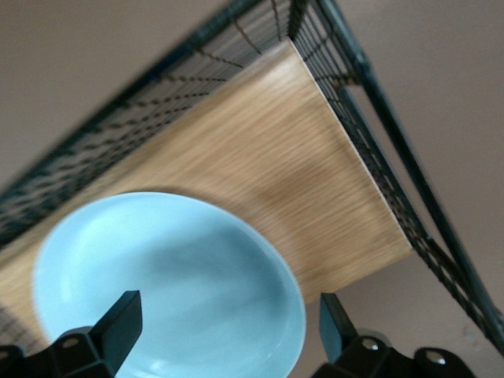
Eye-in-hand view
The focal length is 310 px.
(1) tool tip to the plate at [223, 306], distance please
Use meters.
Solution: about 0.051 m
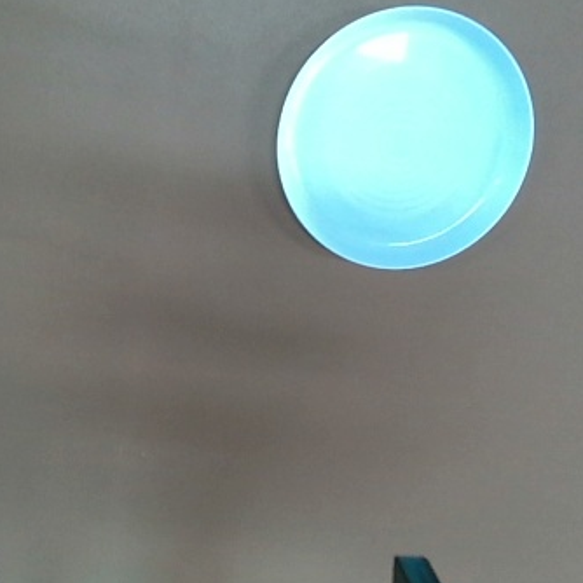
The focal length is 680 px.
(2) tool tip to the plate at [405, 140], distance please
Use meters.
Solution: about 0.415 m
